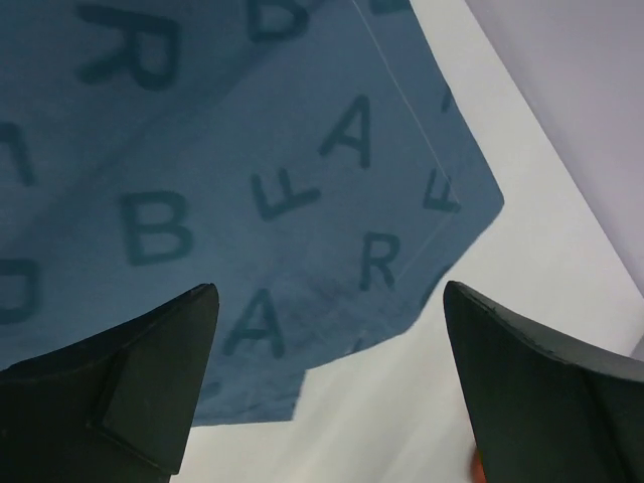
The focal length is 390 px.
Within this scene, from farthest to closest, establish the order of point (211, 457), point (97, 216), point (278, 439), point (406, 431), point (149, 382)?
point (406, 431), point (278, 439), point (211, 457), point (97, 216), point (149, 382)

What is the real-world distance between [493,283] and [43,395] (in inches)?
18.58

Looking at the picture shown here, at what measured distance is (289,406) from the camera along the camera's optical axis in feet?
1.215

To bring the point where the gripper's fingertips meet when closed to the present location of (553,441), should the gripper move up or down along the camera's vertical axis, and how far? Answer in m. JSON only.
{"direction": "down", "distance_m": 0.020}

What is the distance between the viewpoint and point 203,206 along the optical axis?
289 millimetres

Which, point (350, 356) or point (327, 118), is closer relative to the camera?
point (327, 118)

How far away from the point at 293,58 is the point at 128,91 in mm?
117

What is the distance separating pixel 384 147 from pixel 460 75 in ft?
0.351

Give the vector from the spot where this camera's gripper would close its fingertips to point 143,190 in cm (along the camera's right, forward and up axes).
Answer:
(-12.7, 11.8, 5.4)

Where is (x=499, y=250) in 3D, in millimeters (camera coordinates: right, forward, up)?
(201, 457, -9)

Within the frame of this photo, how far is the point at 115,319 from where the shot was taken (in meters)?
0.281

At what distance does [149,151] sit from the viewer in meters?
0.263

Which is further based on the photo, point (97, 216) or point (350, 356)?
point (350, 356)

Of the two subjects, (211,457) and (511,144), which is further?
(511,144)

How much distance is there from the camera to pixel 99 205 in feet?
0.845

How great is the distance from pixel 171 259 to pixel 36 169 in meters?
0.099

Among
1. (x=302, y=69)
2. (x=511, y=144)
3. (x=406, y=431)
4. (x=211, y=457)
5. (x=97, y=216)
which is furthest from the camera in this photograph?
(x=406, y=431)

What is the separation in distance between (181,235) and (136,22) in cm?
14.0

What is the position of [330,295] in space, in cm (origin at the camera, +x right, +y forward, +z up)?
(0.3, 35.9, -4.8)

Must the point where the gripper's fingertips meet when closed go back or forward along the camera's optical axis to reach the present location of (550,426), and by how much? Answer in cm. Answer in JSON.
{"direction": "back", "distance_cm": 7.2}

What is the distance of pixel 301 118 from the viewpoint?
1.004 ft

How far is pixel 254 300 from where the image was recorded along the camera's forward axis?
1.070 feet

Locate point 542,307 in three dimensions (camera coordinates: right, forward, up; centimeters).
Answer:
(29.2, 52.9, -8.8)

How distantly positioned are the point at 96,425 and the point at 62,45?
0.797ft

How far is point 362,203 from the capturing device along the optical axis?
35.2cm

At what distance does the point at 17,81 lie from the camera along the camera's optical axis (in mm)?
224

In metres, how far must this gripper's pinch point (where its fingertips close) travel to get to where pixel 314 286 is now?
0.201
